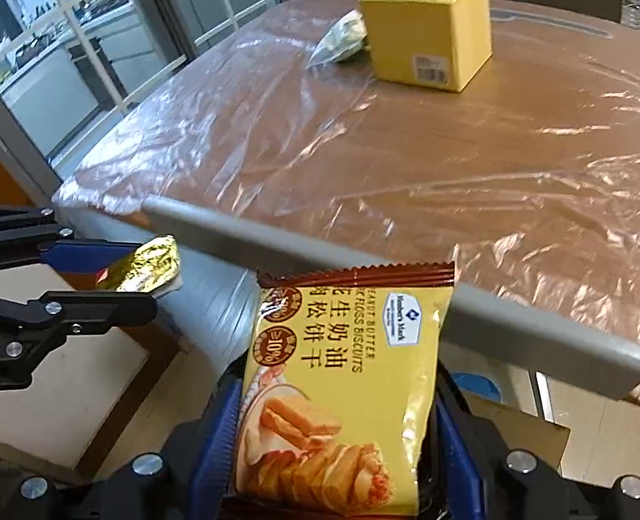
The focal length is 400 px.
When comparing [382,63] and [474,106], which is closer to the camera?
[474,106]

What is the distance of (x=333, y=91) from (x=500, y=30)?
0.653 ft

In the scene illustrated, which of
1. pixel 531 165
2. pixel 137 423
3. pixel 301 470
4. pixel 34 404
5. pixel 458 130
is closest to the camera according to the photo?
pixel 301 470

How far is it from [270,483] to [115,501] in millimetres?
41

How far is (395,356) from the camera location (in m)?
0.102

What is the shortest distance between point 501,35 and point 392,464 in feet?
1.299

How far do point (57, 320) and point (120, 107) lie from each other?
0.900m

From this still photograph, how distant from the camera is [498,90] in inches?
10.30

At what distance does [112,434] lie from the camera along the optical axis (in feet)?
3.379

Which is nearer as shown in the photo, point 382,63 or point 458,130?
point 458,130

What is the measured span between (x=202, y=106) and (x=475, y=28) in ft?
0.825

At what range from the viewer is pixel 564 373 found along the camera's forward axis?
0.140 m

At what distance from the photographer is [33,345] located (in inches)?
4.90

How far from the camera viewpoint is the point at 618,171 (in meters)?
0.190

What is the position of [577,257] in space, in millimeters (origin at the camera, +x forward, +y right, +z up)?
(165, 124, 4)

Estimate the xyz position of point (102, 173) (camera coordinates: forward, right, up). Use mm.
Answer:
(337, -207, 86)

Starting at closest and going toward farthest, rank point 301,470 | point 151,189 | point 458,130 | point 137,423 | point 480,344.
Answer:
1. point 301,470
2. point 480,344
3. point 458,130
4. point 151,189
5. point 137,423

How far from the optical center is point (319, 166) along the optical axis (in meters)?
0.247

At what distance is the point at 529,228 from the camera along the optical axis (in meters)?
0.182

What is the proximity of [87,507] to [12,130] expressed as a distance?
34.35 inches

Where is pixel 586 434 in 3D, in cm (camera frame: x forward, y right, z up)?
(75.4, 65.5, -41.8)

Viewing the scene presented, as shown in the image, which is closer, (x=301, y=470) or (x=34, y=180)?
(x=301, y=470)

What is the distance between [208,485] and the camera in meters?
0.075
